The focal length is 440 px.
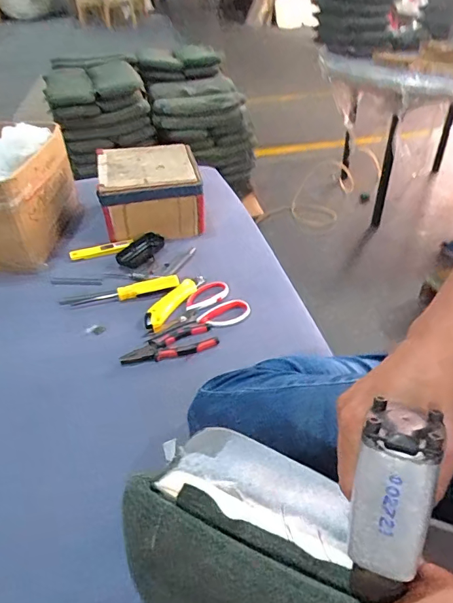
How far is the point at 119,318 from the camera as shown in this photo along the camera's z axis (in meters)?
0.782

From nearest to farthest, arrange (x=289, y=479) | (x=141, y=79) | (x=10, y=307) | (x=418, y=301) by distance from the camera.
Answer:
1. (x=289, y=479)
2. (x=10, y=307)
3. (x=418, y=301)
4. (x=141, y=79)

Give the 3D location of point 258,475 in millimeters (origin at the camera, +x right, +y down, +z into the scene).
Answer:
(26, 143, 360)

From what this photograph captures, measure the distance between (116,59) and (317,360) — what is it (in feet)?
8.174

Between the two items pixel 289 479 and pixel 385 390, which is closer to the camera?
pixel 385 390

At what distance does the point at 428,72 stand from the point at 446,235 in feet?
3.279

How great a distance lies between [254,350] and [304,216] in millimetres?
2023

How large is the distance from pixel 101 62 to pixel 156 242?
1973mm

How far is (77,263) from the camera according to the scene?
90.6 cm

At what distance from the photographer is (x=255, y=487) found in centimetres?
35.3

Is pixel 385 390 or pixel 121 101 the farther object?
pixel 121 101

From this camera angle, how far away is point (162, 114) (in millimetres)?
2124

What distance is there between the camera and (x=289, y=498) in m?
0.350

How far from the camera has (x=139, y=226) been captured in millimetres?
960

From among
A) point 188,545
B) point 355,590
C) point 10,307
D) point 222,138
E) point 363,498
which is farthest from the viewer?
point 222,138

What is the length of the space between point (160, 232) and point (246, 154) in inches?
59.39

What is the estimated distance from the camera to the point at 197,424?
50.7 cm

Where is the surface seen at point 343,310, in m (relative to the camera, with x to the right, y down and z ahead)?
(0.568, 0.043, 2.128)

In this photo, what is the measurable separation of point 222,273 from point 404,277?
166.7 cm

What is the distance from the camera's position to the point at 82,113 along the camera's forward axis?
6.314 feet

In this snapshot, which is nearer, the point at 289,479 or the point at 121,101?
the point at 289,479

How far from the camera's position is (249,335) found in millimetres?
741

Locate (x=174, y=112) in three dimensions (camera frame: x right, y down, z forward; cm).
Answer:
(-25.5, -93.0, 214.8)
